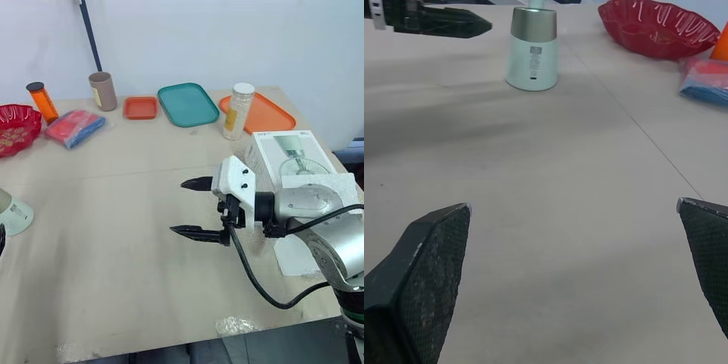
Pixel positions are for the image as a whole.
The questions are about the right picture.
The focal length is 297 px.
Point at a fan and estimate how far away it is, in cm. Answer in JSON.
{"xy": [531, 44], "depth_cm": 38.8}
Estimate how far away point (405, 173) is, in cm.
29.8
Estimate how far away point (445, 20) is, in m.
0.31
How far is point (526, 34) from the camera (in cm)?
38.1
